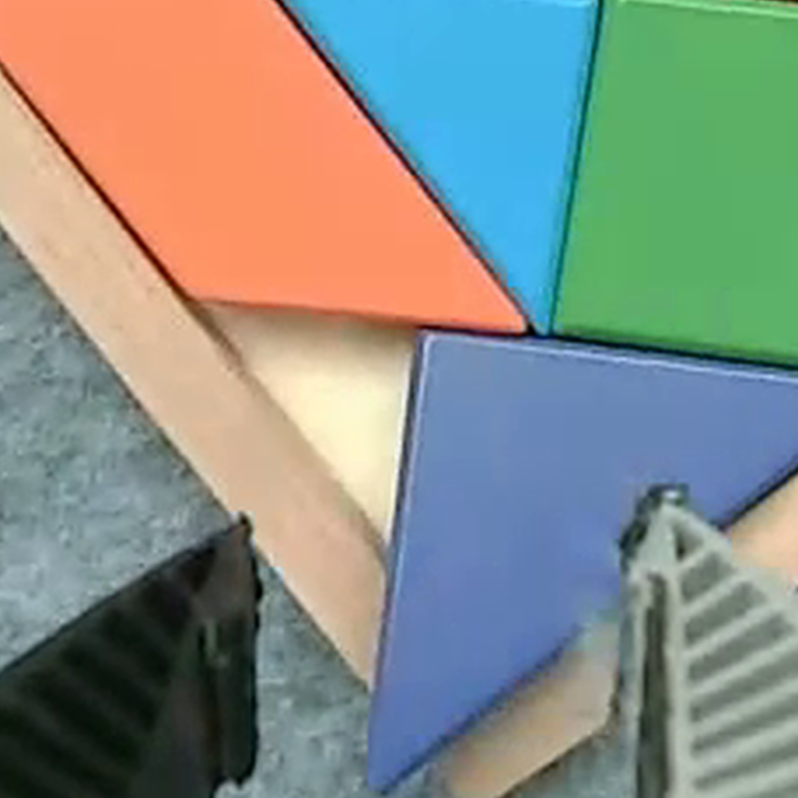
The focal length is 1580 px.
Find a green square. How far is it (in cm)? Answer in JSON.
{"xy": [764, 141], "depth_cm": 15.3}
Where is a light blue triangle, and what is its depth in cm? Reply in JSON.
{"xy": [467, 71], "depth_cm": 15.4}
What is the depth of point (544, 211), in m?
0.155
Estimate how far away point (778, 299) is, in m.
0.155
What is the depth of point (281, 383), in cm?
16.8
